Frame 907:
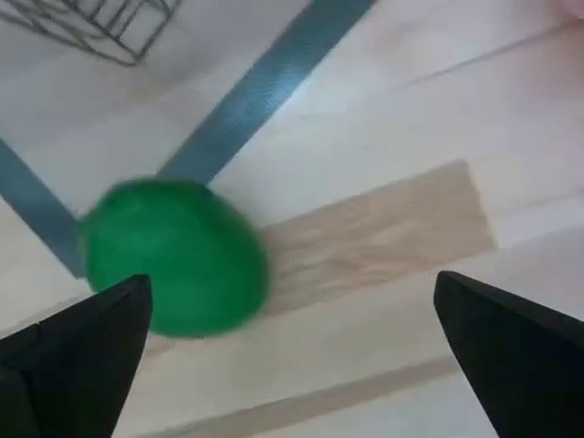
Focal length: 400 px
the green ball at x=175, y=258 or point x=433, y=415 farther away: Point x=433, y=415
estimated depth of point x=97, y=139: 0.213m
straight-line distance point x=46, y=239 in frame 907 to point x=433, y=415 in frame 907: 0.232m
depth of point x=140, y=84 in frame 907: 0.210m
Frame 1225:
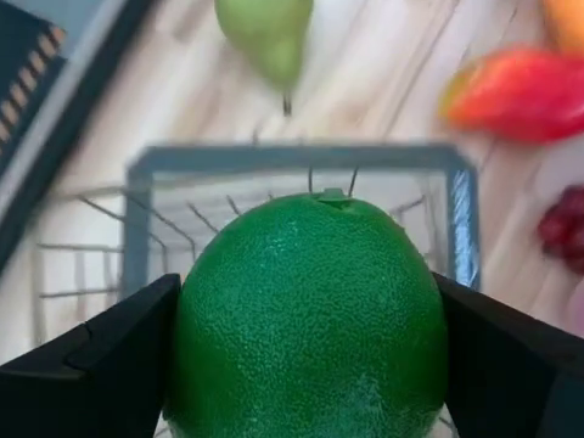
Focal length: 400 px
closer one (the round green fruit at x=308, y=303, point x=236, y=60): The round green fruit at x=308, y=303
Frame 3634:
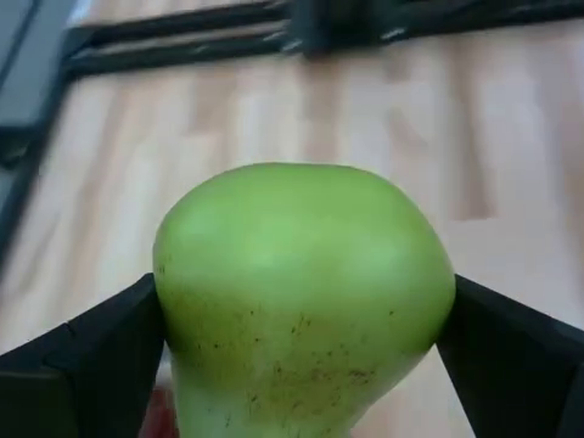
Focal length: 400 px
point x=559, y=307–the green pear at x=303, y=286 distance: 0.308m
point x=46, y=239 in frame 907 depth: 0.218m
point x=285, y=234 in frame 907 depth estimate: 0.206m
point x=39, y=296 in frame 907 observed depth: 0.220m
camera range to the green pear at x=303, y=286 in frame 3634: 0.075m
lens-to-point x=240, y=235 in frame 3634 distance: 0.078m
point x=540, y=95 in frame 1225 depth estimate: 0.280m
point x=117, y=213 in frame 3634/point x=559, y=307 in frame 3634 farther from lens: Point x=117, y=213 in frame 3634
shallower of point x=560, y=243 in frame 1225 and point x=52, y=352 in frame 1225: Point x=52, y=352 in frame 1225
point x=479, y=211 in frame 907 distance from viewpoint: 0.197m
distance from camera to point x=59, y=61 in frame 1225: 0.349m
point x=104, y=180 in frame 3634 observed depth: 0.431m
